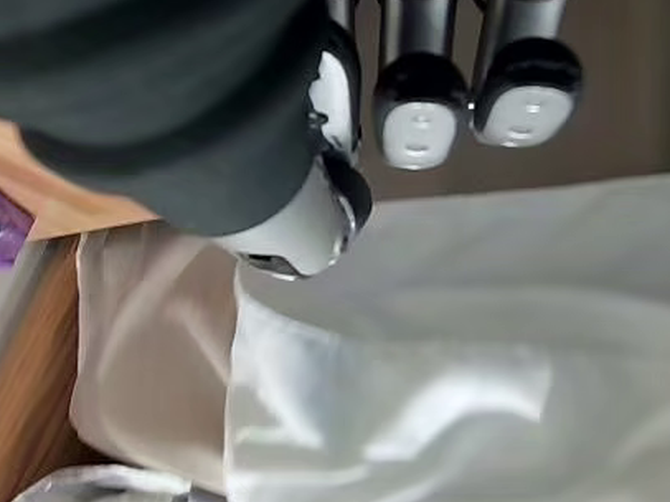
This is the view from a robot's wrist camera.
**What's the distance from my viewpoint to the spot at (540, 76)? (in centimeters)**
9.5

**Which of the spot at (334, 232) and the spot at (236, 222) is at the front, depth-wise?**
spot at (236, 222)

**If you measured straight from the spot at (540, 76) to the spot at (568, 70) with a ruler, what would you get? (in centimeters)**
0.6

